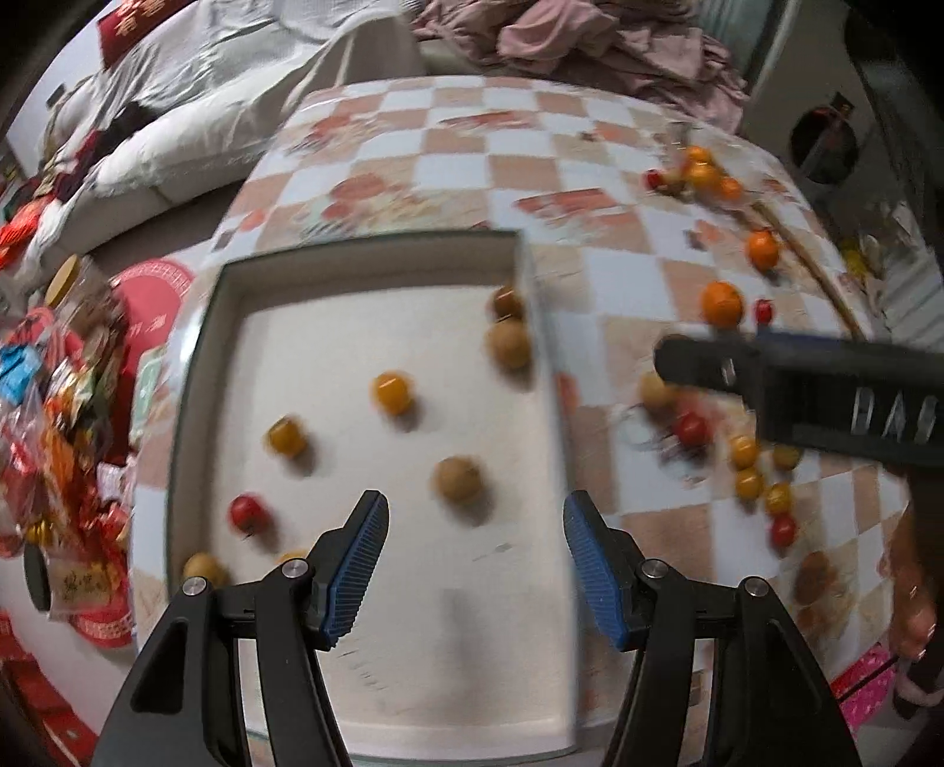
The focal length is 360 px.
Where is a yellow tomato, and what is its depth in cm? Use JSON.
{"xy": [392, 392], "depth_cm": 18.0}
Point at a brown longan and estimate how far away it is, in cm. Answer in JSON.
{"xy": [459, 479], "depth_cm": 16.2}
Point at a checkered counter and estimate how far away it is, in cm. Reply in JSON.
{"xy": [454, 171], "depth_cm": 27.7}
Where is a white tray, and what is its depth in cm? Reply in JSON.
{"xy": [433, 330], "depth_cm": 21.5}
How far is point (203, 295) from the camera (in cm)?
22.8
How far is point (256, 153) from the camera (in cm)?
74.5
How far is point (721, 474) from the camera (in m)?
0.191
